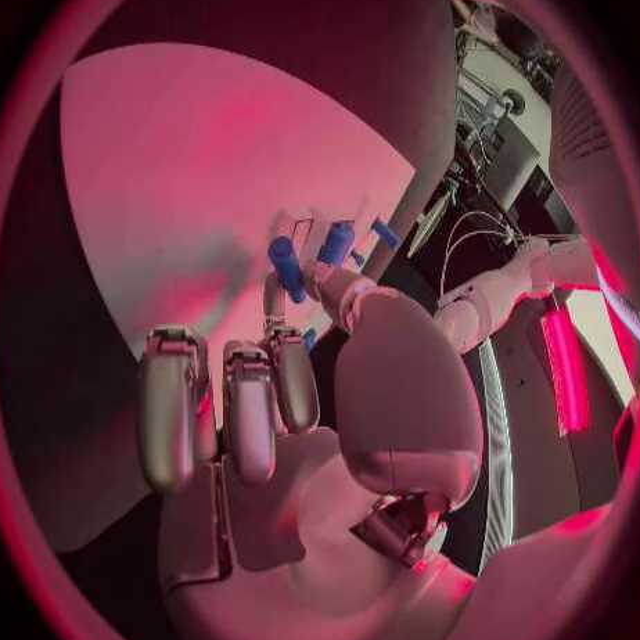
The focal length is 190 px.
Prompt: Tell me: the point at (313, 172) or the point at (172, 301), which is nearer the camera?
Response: point at (172, 301)

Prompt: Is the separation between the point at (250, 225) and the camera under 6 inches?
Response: Yes

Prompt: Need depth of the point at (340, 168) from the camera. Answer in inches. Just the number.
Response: 5.1

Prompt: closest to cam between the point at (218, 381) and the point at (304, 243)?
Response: point at (304, 243)

